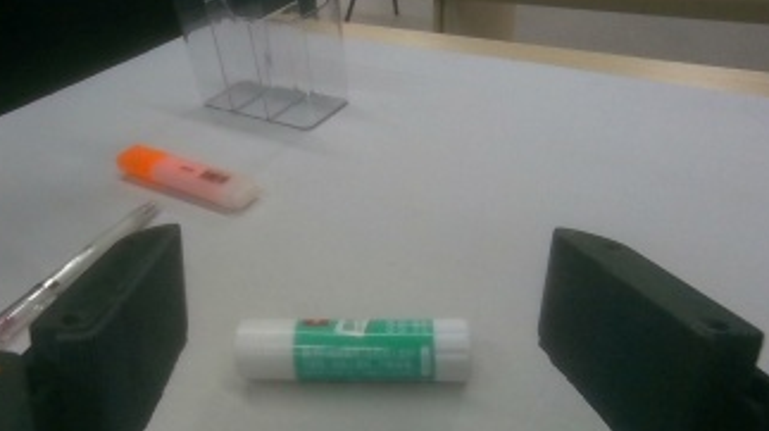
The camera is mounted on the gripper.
Grasp planning: width of the glue stick at x=315, y=348 in mm? A rough figure will do. Answer in JSON. -> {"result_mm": 24}
the depth at the orange highlighter at x=222, y=189 in mm? A rough figure will do. Answer in JSON. -> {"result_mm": 333}
Determine the length of the glue stick at x=315, y=348. Report lengths in mm. A rough figure will do. Answer in JSON. -> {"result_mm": 94}
